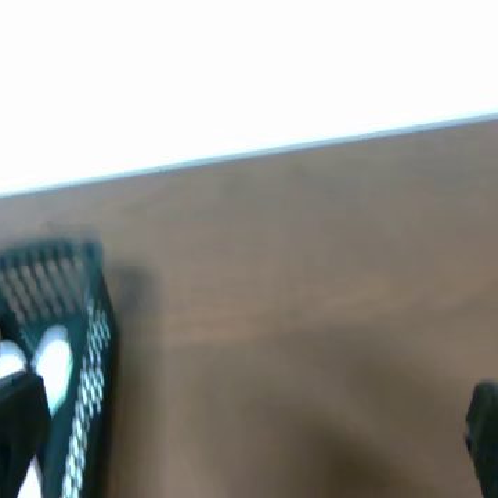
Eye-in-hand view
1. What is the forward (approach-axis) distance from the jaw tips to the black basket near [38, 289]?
28.0 centimeters
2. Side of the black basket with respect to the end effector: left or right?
Left
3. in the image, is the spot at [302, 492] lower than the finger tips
Yes
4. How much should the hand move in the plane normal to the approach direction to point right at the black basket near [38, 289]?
Left: 19.8 centimeters and down: 13.3 centimeters
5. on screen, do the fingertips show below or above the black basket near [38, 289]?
Below
